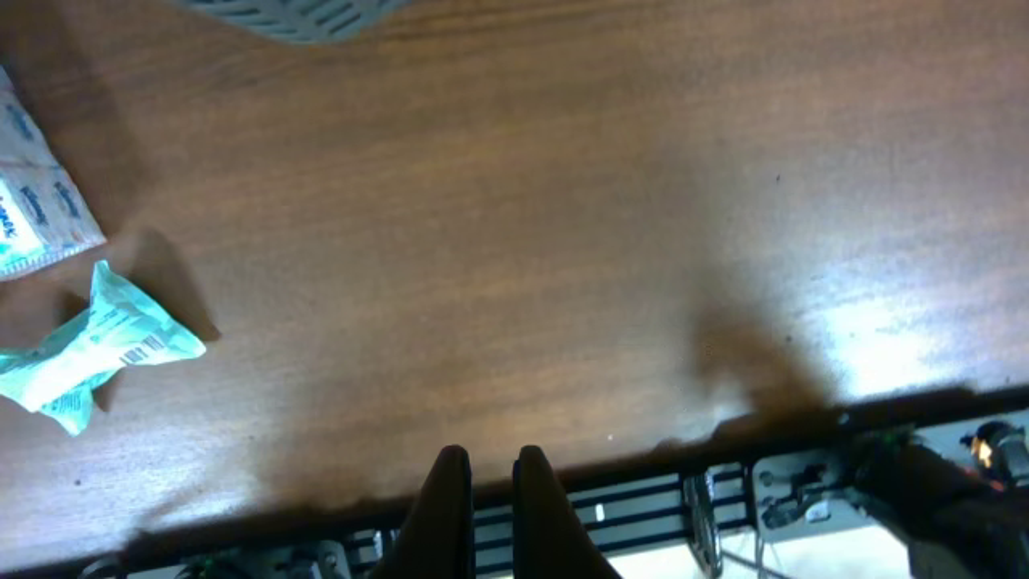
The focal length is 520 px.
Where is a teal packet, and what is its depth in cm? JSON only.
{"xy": [122, 335], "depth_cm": 33.0}
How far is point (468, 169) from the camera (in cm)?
35.4
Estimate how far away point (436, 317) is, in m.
0.373
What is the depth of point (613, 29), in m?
0.339
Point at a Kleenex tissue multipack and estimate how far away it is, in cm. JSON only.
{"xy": [49, 225], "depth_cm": 31.4}
